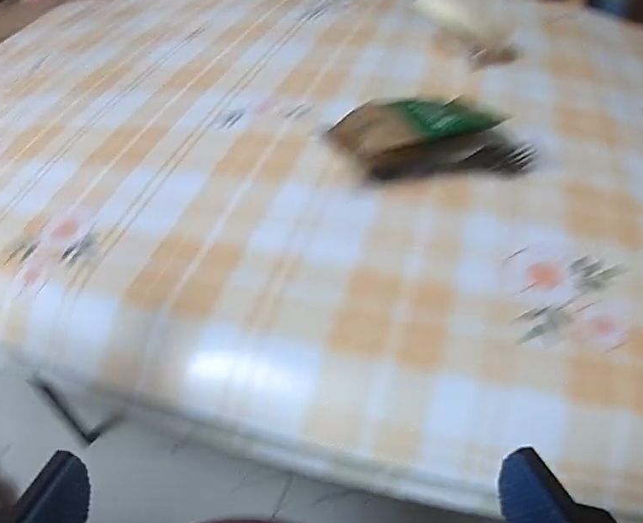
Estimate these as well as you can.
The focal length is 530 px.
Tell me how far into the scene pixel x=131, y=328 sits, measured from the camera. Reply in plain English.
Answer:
The camera depth at pixel x=131, y=328 is 9.4 inches.
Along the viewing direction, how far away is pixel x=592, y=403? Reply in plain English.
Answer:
Measured from the camera, pixel x=592, y=403 is 7.6 inches away.
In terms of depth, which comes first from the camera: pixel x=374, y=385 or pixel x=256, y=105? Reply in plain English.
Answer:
Depth-wise, of pixel x=374, y=385 and pixel x=256, y=105, the nearer is pixel x=374, y=385.
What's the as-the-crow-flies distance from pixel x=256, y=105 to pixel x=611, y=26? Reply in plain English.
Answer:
Measured point to point, pixel x=256, y=105 and pixel x=611, y=26 are 17.5 inches apart.
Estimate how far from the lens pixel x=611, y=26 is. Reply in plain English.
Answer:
The distance from the camera to pixel x=611, y=26 comes out to 20.0 inches.
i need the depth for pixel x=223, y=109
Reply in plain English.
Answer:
Along the camera's viewing axis, pixel x=223, y=109 is 14.7 inches out.
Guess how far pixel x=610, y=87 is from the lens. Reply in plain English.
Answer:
From where the picture was taken, pixel x=610, y=87 is about 15.3 inches away.
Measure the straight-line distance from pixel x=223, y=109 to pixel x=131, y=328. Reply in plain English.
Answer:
Measured in 3D, the distance from pixel x=223, y=109 to pixel x=131, y=328 is 7.8 inches.
